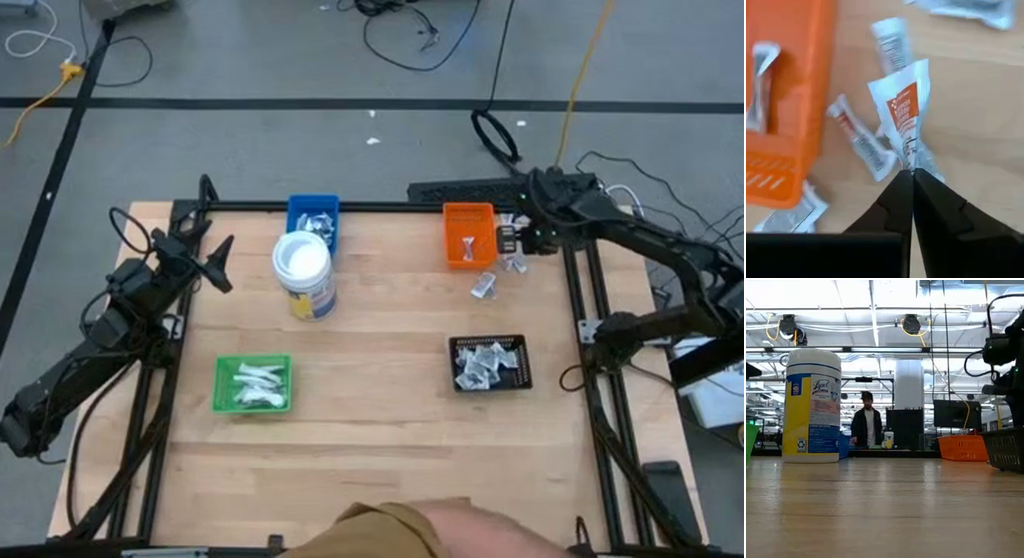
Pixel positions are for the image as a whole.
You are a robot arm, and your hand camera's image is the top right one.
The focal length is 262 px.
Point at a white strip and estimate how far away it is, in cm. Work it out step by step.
Position in the image: (889, 44)
Endpoints: (877, 49), (909, 40)
Size in the image = √((909 - 877)² + (49 - 40)²) = 33 px
Physical size ≈ 2.2 cm
Distance from the camera = focal length × physical size / size in the image = 262 × 2.2 / 33 = 17.5 cm
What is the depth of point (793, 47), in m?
0.174
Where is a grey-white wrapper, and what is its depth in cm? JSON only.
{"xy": [960, 2], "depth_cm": 16.0}
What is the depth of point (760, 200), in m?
0.129
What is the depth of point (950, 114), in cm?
17.1
